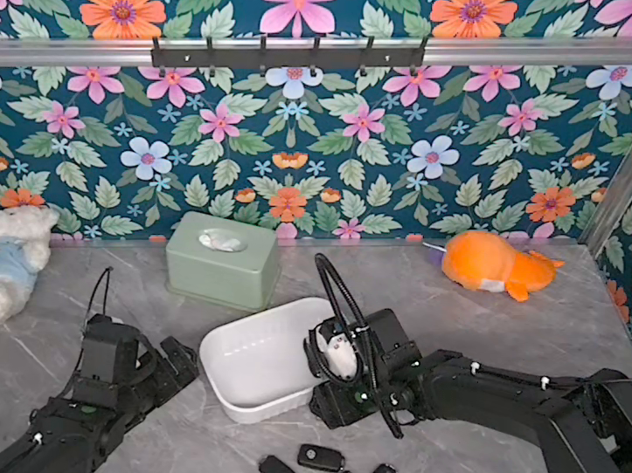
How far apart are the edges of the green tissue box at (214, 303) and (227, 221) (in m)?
0.147
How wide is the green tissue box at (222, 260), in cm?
19.6
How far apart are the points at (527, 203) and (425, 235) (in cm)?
19.3
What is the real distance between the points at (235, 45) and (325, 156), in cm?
25.9
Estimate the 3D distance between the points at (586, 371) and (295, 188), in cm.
58.0
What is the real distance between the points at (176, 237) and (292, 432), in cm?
39.1
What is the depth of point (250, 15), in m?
0.919
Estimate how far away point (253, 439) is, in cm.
97.0
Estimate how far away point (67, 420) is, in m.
0.648
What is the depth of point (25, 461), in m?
0.557
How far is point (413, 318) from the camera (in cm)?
112.5
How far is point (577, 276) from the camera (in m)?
1.188
